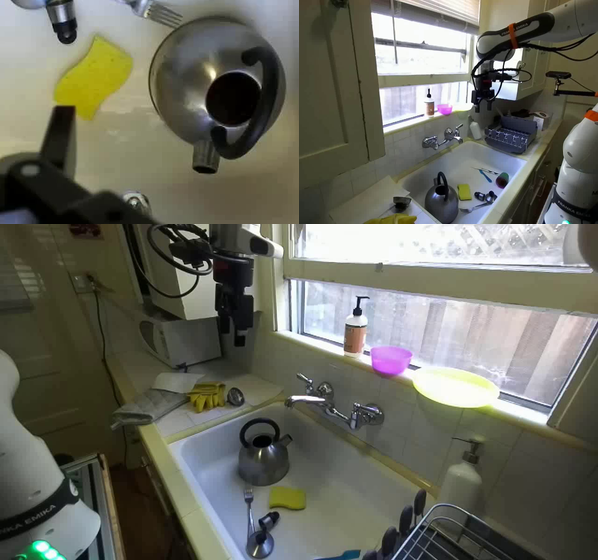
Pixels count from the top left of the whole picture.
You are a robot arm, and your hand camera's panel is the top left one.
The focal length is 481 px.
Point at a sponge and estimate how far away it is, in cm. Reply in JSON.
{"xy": [97, 76], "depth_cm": 53.9}
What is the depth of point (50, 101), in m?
0.55
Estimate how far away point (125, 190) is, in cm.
58.9
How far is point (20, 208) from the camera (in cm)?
11.1
